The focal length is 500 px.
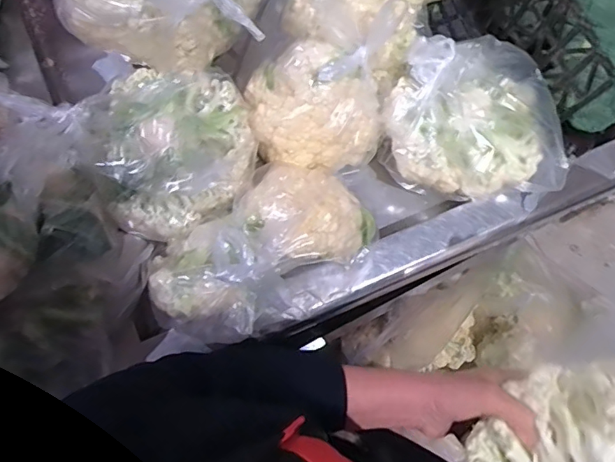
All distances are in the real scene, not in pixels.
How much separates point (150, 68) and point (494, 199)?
477 mm

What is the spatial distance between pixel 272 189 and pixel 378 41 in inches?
8.48

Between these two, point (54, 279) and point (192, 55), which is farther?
point (192, 55)

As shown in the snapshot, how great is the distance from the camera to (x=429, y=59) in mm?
590

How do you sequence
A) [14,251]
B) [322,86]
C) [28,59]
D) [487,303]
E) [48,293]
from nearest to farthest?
[14,251], [48,293], [322,86], [28,59], [487,303]

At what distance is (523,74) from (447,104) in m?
0.119

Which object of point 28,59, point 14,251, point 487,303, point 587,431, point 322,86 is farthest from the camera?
point 487,303

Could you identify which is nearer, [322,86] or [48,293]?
[48,293]

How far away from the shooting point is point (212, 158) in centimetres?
57.3

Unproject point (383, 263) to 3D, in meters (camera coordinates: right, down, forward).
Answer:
(0.096, 0.041, 0.639)

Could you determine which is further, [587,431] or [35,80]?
[35,80]

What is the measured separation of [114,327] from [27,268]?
0.445 feet

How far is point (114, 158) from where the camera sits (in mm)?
551

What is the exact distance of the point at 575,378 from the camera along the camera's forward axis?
41.1cm

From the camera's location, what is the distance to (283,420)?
34.6 cm

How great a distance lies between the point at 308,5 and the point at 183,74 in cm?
18.1

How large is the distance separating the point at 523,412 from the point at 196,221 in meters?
0.387

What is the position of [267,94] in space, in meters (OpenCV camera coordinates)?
(-0.050, -0.169, 0.612)

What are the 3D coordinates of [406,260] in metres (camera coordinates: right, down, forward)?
(0.126, 0.037, 0.644)

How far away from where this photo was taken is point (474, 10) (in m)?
0.730

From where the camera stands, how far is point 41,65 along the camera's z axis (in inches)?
27.49

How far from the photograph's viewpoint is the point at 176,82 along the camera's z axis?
59.0 cm

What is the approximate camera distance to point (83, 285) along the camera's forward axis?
0.551m
